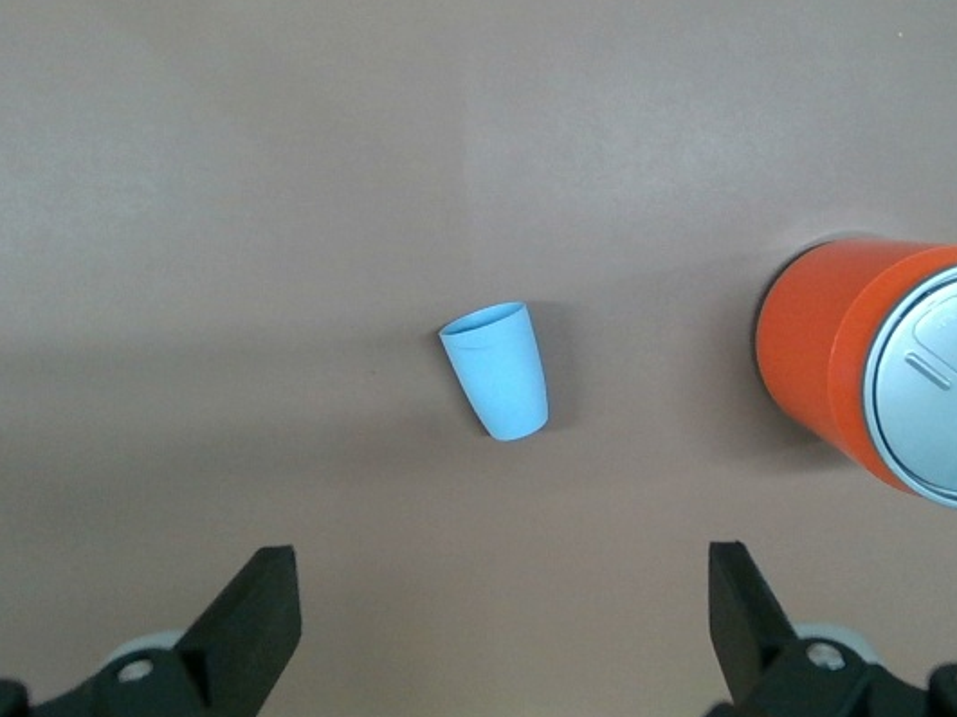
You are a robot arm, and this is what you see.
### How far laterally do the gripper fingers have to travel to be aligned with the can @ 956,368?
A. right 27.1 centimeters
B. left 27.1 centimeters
A. right 27.1 centimeters

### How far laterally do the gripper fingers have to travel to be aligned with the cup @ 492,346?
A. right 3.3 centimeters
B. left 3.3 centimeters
B. left 3.3 centimeters

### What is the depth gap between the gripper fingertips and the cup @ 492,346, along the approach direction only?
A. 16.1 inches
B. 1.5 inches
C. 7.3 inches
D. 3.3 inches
A. 16.1 inches

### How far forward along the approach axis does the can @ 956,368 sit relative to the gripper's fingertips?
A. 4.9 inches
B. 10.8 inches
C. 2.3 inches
B. 10.8 inches

